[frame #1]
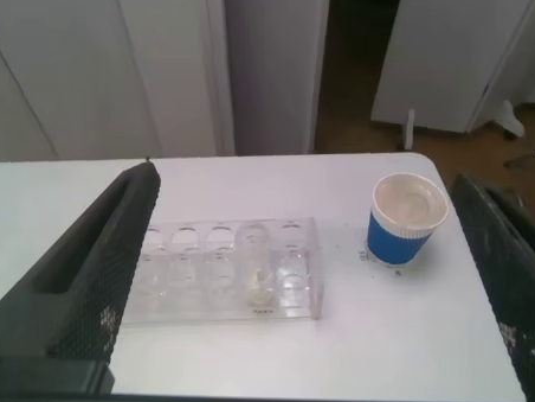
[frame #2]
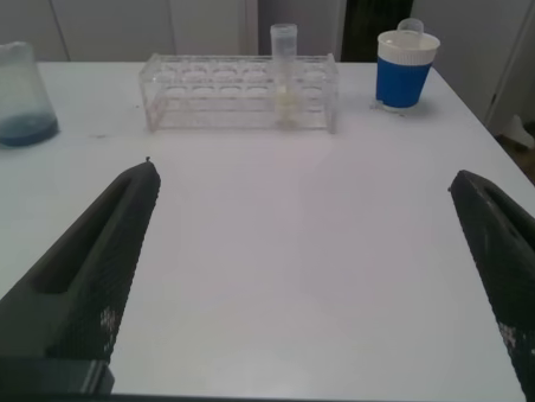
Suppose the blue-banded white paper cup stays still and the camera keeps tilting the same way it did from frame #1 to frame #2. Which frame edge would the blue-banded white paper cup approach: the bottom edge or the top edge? The top edge
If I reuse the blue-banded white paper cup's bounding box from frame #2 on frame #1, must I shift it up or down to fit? Down
